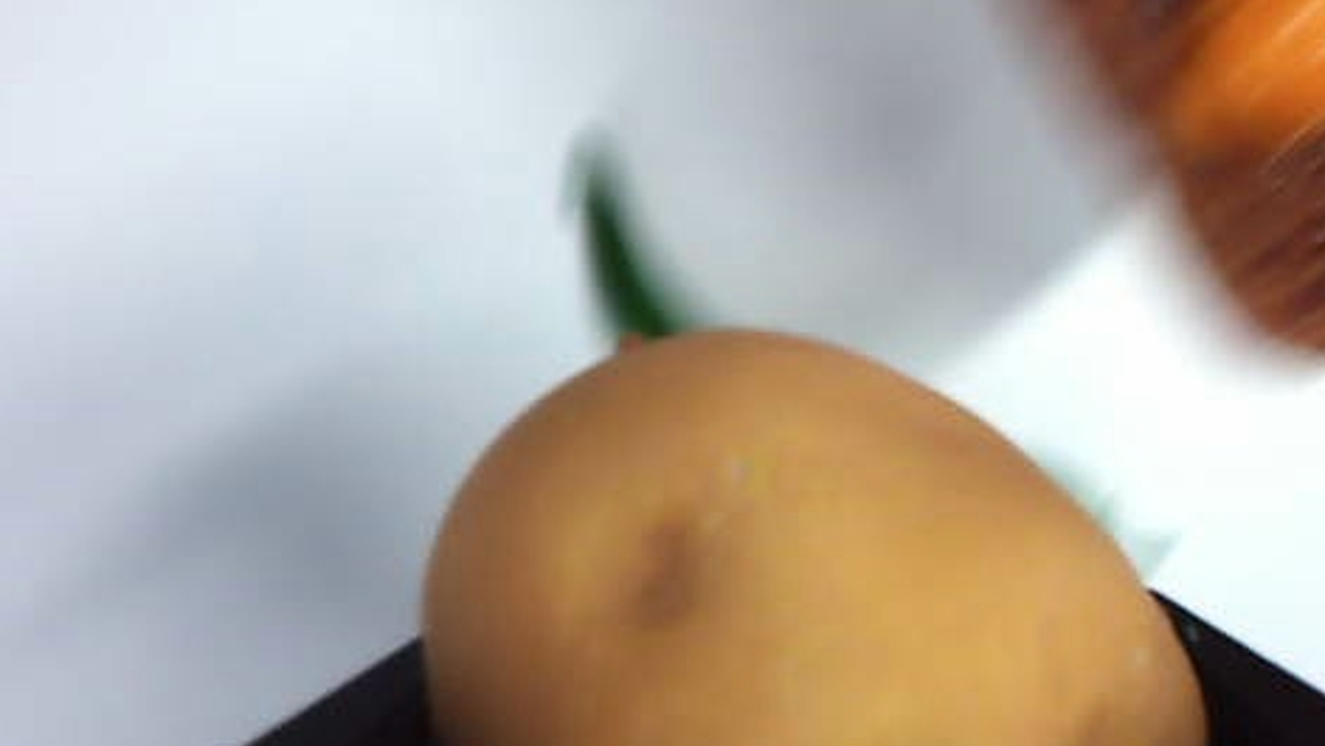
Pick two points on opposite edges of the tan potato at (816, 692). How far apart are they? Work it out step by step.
Real span: about 6.2 cm
Opposite edges: (435, 702), (1195, 683)
Span in the image = sqrt((1195 - 435)^2 + (702 - 683)^2) = 760 px
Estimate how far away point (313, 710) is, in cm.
10.4
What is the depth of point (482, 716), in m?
0.099
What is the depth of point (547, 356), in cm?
30.2
